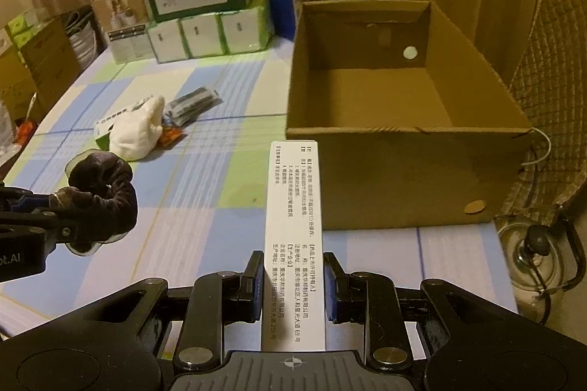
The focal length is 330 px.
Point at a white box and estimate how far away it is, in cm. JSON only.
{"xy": [294, 312], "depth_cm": 11.6}
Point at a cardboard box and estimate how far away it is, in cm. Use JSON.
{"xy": [368, 62], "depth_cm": 53.7}
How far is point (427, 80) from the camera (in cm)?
51.0
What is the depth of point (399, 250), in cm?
31.4
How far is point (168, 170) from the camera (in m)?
0.432
